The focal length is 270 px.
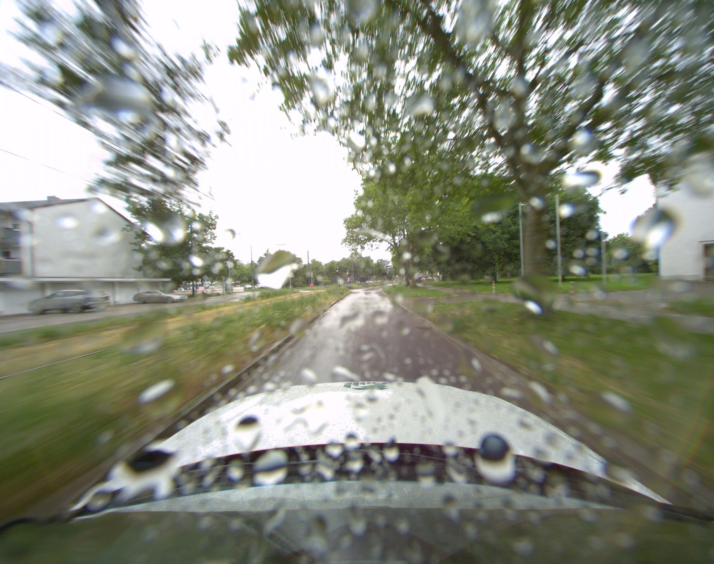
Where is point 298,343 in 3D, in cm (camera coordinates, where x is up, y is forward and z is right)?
(-157, 670, -159)

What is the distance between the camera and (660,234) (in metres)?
22.7

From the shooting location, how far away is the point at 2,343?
789cm

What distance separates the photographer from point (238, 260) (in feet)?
191

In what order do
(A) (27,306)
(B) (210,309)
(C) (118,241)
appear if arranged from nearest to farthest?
(B) (210,309), (A) (27,306), (C) (118,241)

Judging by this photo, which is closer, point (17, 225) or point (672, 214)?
point (672, 214)

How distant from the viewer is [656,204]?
22924mm

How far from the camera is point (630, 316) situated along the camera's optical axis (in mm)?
7908

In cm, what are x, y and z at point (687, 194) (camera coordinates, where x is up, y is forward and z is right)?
(685, 2149, 2620)

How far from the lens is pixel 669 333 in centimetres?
545

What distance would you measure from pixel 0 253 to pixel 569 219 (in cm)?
5423

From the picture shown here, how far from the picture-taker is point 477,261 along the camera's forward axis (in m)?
33.0

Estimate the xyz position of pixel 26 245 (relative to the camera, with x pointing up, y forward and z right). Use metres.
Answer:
(3.20, 24.57, -30.88)

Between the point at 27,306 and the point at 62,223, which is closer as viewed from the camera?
the point at 27,306

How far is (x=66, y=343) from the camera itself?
8.08 meters

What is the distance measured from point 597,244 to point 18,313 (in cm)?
4769

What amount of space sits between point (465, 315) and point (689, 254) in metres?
25.7

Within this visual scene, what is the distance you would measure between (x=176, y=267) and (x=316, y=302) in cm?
2800

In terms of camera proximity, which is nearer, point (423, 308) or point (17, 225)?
point (423, 308)

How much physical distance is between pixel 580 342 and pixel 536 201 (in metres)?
3.75

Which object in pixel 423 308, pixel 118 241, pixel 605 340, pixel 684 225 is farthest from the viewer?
pixel 118 241

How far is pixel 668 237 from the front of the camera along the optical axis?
2232cm

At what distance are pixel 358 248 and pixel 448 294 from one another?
18.5m
